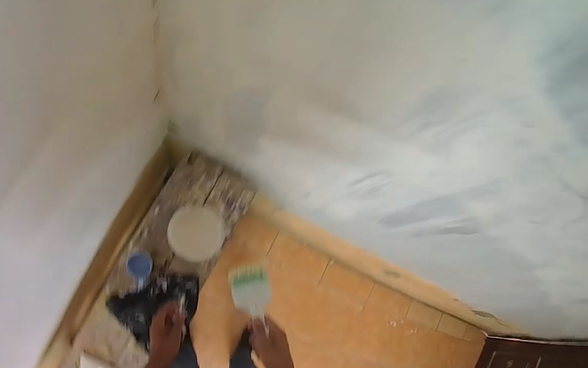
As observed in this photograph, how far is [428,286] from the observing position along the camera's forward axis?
4.215ft

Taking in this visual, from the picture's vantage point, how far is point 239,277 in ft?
1.81

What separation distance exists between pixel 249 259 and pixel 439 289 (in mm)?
878

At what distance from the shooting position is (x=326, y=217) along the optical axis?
1.02 metres

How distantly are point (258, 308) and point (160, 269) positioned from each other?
0.44 meters

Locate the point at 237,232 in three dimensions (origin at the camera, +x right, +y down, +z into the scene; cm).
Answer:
(-25.4, 22.7, 142.4)

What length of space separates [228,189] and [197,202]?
104 millimetres

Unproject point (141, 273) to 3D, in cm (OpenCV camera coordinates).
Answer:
(-42.9, 26.6, 80.4)

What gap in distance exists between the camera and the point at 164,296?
0.80 m

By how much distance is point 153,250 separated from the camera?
2.796 feet

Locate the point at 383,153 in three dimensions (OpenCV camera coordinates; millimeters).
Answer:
(168, -54, 569)

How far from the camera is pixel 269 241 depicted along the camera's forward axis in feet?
4.79

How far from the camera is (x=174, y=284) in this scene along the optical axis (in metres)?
0.83

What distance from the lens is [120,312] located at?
2.462 feet

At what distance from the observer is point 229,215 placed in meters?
0.96
